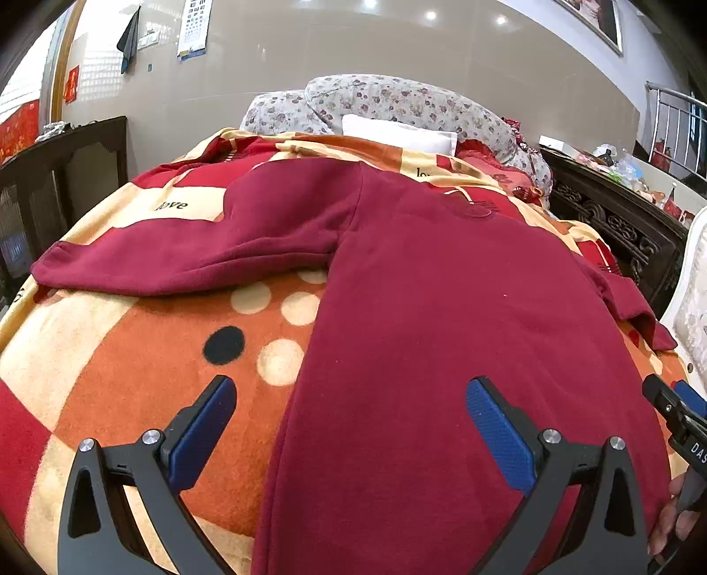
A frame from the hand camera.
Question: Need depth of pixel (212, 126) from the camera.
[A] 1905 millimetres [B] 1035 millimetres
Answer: B

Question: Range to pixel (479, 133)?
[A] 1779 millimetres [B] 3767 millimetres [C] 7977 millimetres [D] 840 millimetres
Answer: D

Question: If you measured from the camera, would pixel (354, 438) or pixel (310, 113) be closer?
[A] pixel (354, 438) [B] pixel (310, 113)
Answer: A

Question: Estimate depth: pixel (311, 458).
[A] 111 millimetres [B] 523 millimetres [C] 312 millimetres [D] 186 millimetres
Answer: A

